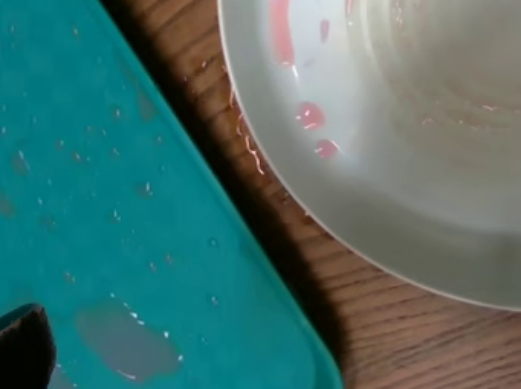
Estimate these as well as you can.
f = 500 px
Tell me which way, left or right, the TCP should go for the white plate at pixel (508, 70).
Right.
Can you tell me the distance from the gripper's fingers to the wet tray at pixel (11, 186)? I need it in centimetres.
Approximately 18.5cm.
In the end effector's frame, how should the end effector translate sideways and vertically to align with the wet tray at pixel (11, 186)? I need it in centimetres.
Left: 12.8cm; down: 3.7cm.
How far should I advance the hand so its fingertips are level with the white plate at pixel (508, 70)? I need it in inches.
Approximately 3.2in.
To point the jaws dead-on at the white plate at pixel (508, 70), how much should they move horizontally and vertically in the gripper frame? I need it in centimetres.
Right: 6.9cm; up: 3.1cm.
